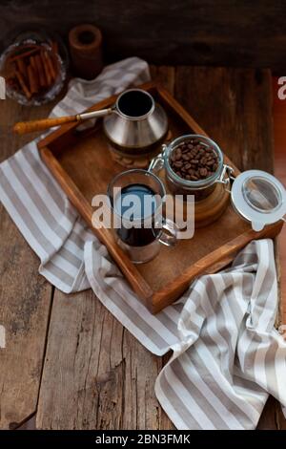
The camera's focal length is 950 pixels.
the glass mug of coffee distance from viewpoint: 4.4 feet
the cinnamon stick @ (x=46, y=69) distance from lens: 5.0 feet
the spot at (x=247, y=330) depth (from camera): 4.4 feet
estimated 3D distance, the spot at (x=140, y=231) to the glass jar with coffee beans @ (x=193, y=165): 0.4 feet
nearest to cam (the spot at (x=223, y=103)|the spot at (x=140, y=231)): The spot at (x=140, y=231)
